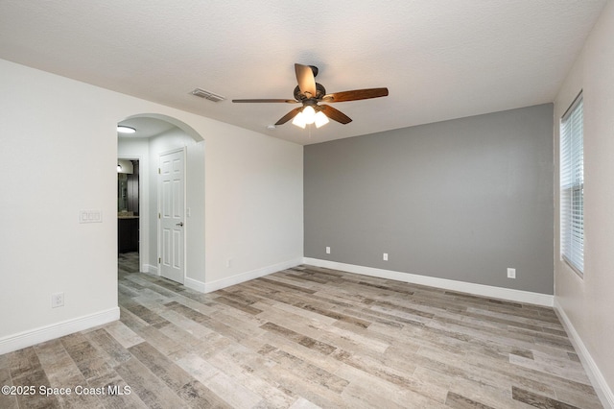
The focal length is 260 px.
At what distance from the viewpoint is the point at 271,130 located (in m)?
4.40

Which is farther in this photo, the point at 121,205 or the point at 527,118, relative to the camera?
the point at 121,205

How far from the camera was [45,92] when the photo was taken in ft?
8.04

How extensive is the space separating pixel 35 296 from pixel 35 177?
1.10 meters

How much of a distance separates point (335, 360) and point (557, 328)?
7.92ft

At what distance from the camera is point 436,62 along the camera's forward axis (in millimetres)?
2283

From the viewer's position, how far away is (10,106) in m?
2.27

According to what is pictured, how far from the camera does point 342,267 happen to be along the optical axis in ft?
16.5

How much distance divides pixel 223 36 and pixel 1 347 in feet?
10.4

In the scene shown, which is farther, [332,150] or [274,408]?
[332,150]

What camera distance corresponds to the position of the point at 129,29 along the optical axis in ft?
6.07

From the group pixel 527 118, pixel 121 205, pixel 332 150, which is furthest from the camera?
pixel 121 205

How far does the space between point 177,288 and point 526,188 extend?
5.11 metres

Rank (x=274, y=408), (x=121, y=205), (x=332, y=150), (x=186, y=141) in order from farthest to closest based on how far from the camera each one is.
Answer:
(x=121, y=205) > (x=332, y=150) > (x=186, y=141) > (x=274, y=408)

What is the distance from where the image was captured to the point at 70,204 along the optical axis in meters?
2.60

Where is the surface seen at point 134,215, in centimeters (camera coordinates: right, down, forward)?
(-480, 31, 722)

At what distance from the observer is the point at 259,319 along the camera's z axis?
9.66 ft

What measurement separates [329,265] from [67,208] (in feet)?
13.2

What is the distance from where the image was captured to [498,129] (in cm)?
356

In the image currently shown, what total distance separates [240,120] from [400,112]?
2.32m

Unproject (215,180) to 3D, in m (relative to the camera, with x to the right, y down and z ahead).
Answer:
(-1.38, -0.35, 3.90)

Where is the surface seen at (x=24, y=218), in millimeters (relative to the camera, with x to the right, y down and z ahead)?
(-2548, 125, 2336)

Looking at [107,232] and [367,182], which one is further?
[367,182]
